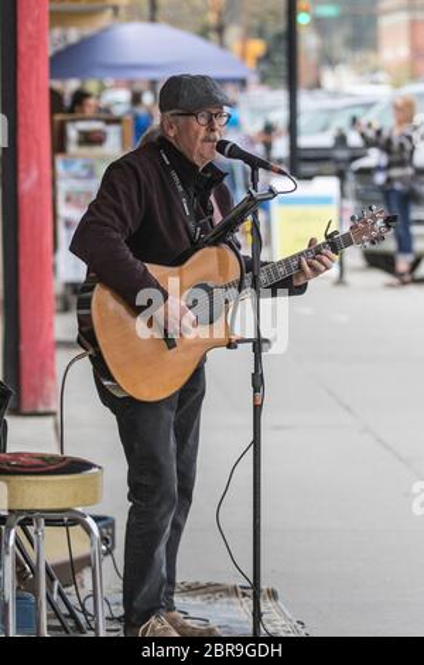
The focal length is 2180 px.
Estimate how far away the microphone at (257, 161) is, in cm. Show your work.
Edge pixels: (218, 141), (288, 176)
Real size parallel to the image plane ≈ 24.2 cm
Apparent size = √((288 - 218)² + (176 - 141)²) = 78 px
Depth = focal length × real size / apparent size = 2180 × 24.2 / 78 = 676.4 cm
